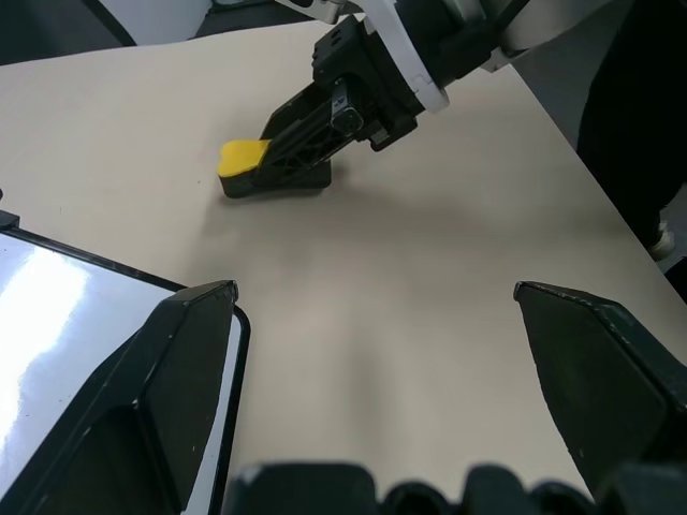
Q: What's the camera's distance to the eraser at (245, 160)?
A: 26.0 centimeters.
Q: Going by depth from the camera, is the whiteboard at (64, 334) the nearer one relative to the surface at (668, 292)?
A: Yes.
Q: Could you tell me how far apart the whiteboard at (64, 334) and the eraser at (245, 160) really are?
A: 14.2 centimeters.
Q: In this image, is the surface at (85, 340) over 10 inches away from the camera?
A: No.
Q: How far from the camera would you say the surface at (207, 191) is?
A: 29.5 centimeters.
